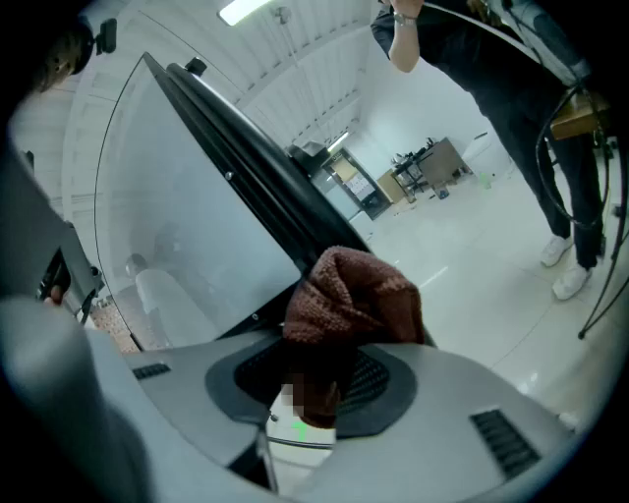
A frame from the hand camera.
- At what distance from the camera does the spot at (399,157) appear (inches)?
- Looks like 112.3 in.
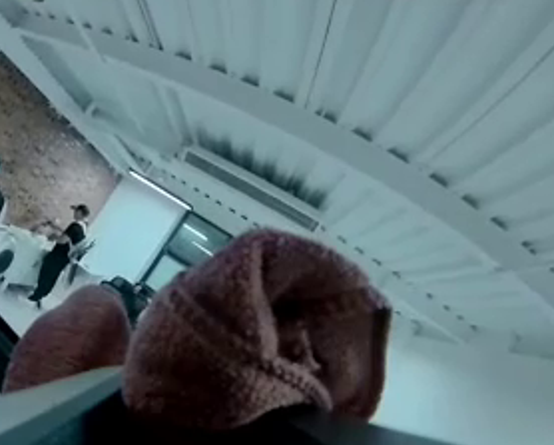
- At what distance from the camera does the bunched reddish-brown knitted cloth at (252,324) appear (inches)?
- Looks like 2.8 in.
